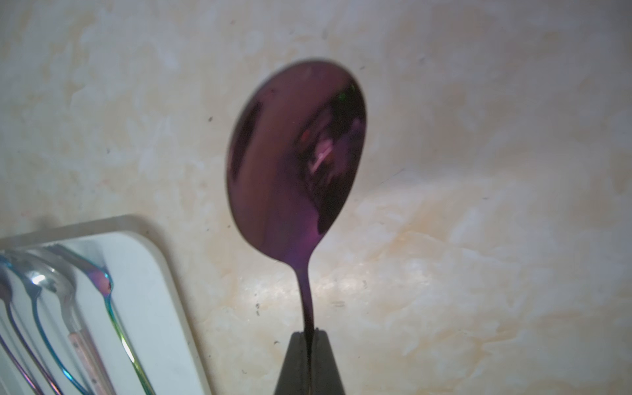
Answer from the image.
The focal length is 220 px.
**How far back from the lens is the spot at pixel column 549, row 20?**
The camera is 4.3 inches from the spot at pixel column 549, row 20.

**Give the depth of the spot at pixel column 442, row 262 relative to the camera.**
6.0 inches.

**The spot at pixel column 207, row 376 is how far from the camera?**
The depth is 8.8 inches.

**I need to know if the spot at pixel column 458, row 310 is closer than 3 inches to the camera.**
no

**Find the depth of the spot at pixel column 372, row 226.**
6.1 inches.

